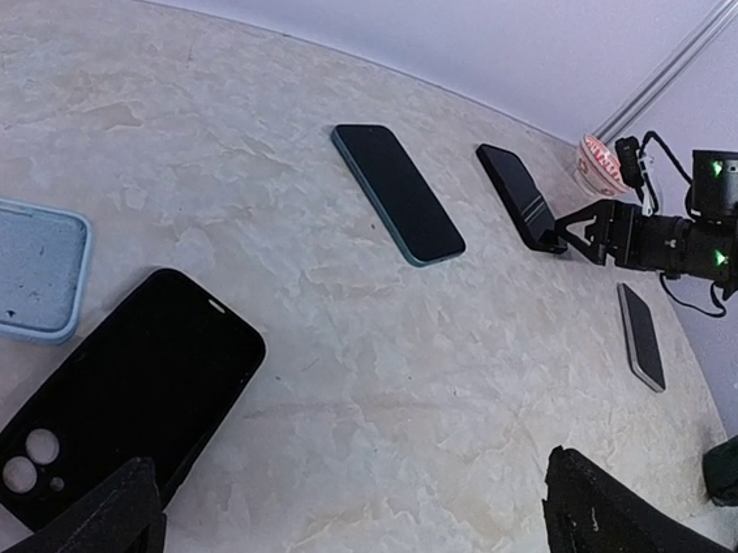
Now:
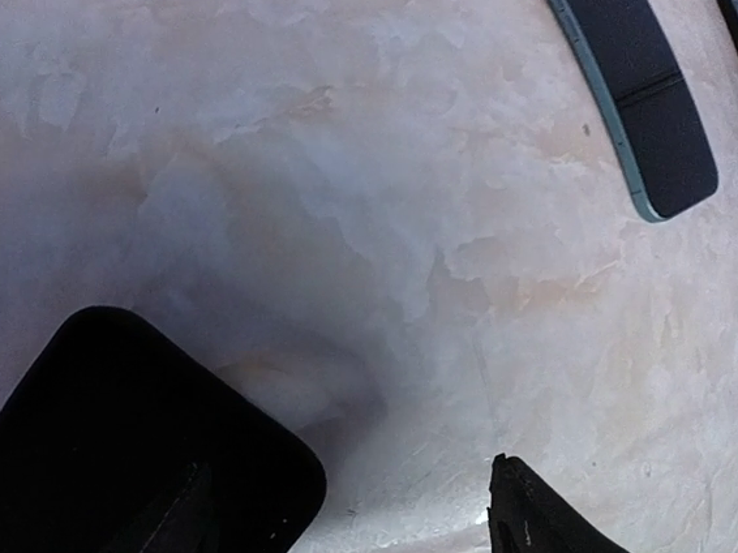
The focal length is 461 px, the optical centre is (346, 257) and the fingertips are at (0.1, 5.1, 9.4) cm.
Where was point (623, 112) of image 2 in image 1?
[393, 217]
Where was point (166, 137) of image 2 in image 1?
[185, 219]
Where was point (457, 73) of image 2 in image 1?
[304, 203]
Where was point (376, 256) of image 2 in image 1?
[275, 270]
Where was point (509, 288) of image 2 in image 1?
[337, 288]
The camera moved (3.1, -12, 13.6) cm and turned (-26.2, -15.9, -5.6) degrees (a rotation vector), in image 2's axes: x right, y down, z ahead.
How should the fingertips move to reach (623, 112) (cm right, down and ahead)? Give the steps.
Same point in image 1: (393, 217)
Lens distortion: too large to triangulate
Depth ≈ 15.1 cm
Right of the camera ≈ 10.8 cm
Down from the camera ≈ -5.6 cm
Offset = (right, down, depth) − fingertips = (10.8, -5.6, 15.1) − (0.1, 5.1, 9.4) = (10.7, -10.7, 5.7) cm
Between the fingers? no
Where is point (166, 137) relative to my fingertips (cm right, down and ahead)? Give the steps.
Same point in image 1: (185, 219)
Lens distortion: large, but it mostly cancels out here
Corrected for the turn = (185, 219) rotated by (26.2, 15.9, 5.6) degrees = (323, -22)
Parallax in y = -22 − 137 = -159 px
Pixels from centre = -22 − 257 = -279 px
Depth = (focal length × move down − pixels from centre × move ahead) / parallax = (461 × (-12) − (-279) × 13.6) / (-159) = (-5532 − (-3794.4)) / (-159) = -1737.6 / (-159) = 10.9 cm
Right of the camera ≈ -4.6 cm
Down from the camera ≈ -3.1 cm
Offset = (right, down, depth) − fingertips = (-4.6, -3.1, 10.9) − (0.1, 5.1, 9.4) = (-4.7, -8.2, 1.5) cm
Between the fingers? no
